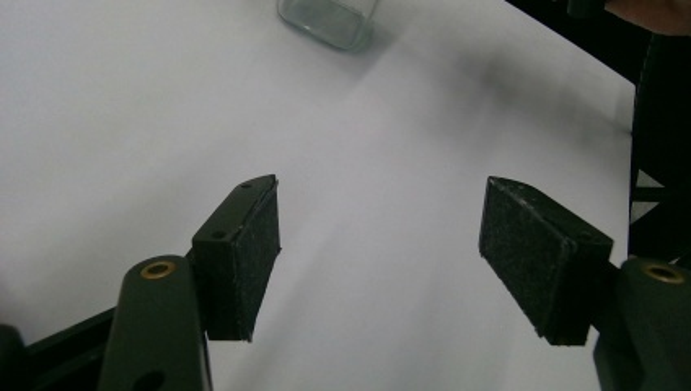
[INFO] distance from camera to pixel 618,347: 6.4 cm
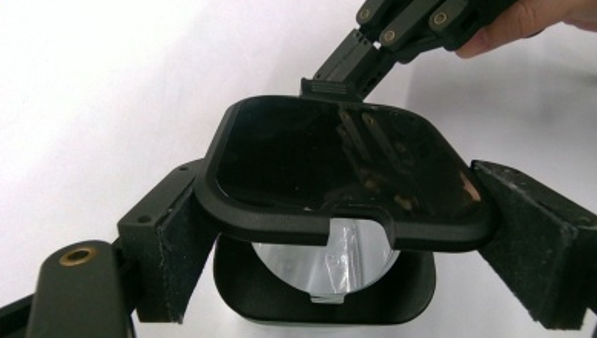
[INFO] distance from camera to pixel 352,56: 16.1 cm
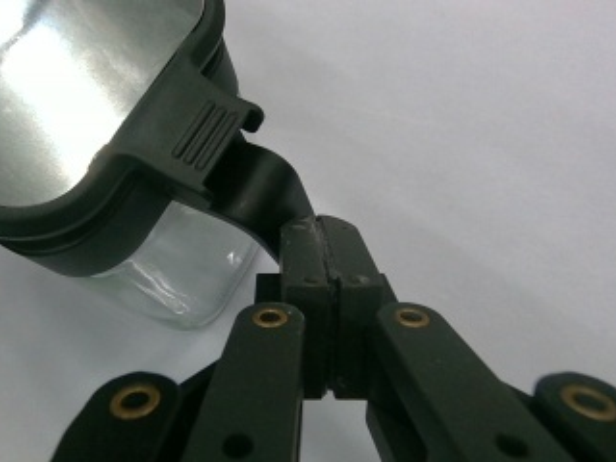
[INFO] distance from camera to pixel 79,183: 8.5 cm
